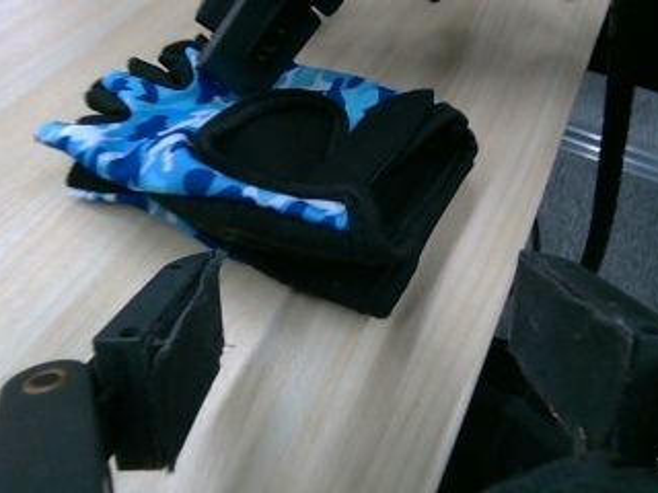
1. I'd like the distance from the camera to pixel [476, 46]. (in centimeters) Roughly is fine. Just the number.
19
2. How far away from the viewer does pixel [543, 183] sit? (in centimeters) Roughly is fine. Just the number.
16
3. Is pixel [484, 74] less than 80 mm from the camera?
nope
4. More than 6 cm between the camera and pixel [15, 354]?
yep
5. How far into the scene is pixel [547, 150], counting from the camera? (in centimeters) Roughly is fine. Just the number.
16
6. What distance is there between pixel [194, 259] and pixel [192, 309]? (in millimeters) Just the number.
14
